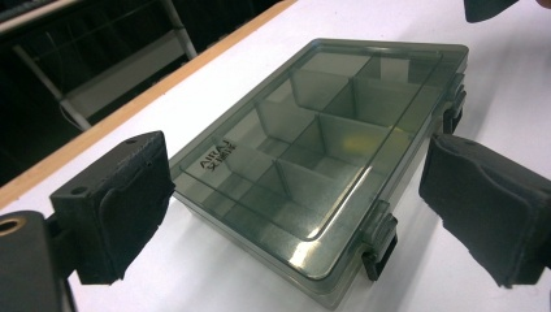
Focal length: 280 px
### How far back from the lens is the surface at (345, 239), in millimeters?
about 121 mm

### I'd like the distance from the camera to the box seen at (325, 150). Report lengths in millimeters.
about 213 mm

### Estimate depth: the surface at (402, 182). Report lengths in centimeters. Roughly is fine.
about 17 cm

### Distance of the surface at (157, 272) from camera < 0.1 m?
nope

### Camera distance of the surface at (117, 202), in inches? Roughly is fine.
about 3 in

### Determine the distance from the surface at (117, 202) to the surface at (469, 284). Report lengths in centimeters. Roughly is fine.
about 16 cm

